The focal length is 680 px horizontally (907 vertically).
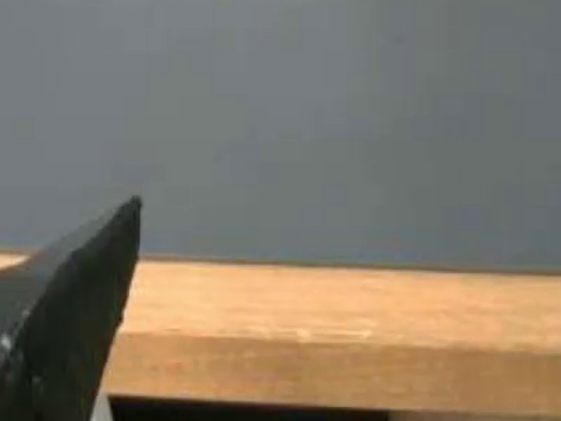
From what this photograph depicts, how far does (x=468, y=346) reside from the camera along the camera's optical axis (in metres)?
0.21

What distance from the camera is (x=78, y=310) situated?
10.7 centimetres

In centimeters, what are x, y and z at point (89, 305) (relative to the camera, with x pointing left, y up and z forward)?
(3.0, -1.2, 11.2)

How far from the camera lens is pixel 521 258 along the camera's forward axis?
0.23m

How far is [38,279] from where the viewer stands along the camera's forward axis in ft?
0.33

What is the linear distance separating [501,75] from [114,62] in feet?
0.62

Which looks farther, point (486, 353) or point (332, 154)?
point (332, 154)

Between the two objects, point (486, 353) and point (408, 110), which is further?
point (408, 110)

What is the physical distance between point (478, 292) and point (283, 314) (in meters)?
0.07

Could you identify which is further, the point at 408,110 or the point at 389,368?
the point at 408,110

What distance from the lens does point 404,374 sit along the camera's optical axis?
21.7cm

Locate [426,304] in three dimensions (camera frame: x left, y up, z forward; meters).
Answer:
(-0.050, -0.024, 0.223)

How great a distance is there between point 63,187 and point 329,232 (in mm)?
105

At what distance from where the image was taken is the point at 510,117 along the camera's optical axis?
29.8cm

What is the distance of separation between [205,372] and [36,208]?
87 mm

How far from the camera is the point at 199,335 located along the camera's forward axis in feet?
0.72

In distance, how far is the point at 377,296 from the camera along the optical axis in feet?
0.74

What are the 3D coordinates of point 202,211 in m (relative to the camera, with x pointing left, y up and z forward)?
(0.029, 0.000, 0.259)

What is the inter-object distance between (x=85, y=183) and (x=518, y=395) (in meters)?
0.17

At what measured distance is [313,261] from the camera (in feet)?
0.78
